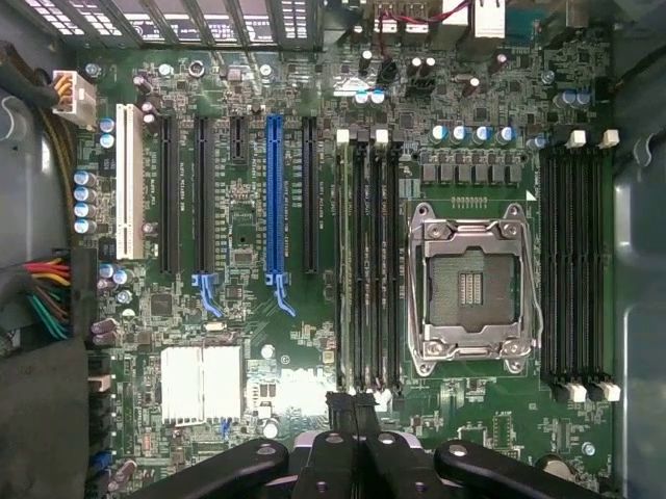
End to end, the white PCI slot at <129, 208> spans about 8.6 centimeters.
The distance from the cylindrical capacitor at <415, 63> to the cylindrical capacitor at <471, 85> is 3.6 centimeters.
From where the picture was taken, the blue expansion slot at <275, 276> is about 23.4 centimeters away.
